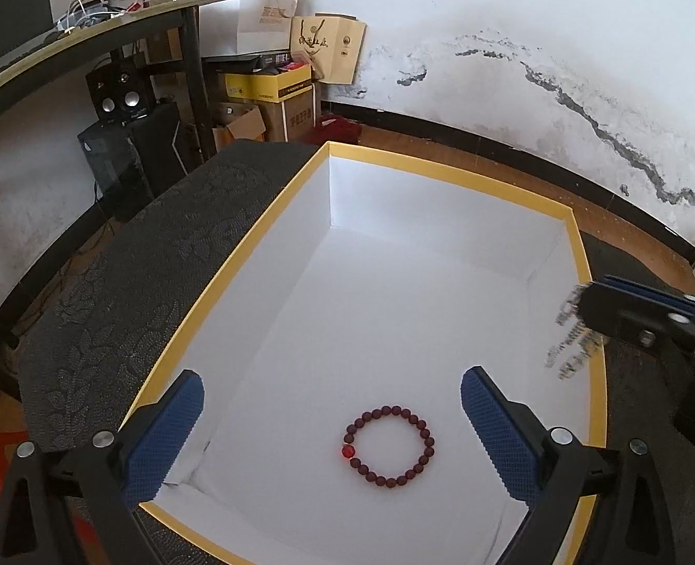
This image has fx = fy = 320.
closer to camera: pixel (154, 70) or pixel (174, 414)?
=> pixel (174, 414)
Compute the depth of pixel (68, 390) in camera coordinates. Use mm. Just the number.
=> 213
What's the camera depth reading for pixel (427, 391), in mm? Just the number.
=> 244
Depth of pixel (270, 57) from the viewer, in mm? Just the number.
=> 931
